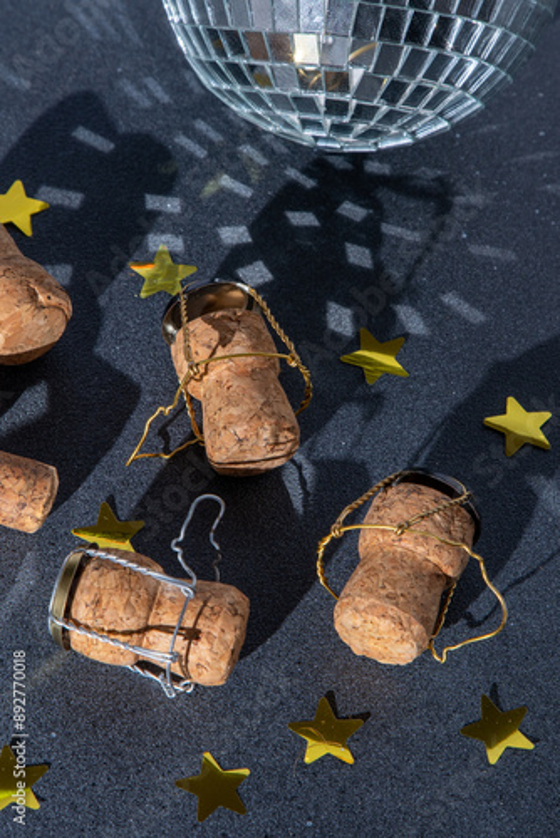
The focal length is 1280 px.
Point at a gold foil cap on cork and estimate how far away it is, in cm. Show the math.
Location: (64, 597)
Endpoints: (56, 642), (74, 550)
Span in the image = √((74 − 56)² + (642 − 550)²) = 94 px
True span ≈ 2.3 cm
Distance = focal length × true span / span in the image = 1280 × 2.3 / 94 = 31.3 cm
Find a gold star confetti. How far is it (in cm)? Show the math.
Location: (327, 734)
Endpoints: (289, 724), (347, 738)
Span in the image = √((347 − 289)² + (738 − 724)²) = 60 px
True span ≈ 1.5 cm
Distance = focal length × true span / span in the image = 1280 × 1.5 / 60 = 32.0 cm
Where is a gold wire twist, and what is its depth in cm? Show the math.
Location: (409, 528)
Endpoints: (349, 503), (500, 629)
Span in the image = √((500 − 349)² + (629 − 503)²) = 197 px
True span ≈ 5.0 cm
Distance = focal length × true span / span in the image = 1280 × 5.0 / 197 = 32.5 cm
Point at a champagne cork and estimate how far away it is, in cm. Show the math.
Location: (150, 617)
Endpoints: (54, 590), (242, 642)
Span in the image = √((242 − 54)² + (642 − 590)²) = 195 px
True span ≈ 4.8 cm
Distance = focal length × true span / span in the image = 1280 × 4.8 / 195 = 31.5 cm
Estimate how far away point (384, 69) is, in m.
0.331
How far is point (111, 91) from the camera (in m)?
0.426
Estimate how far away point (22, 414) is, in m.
0.357
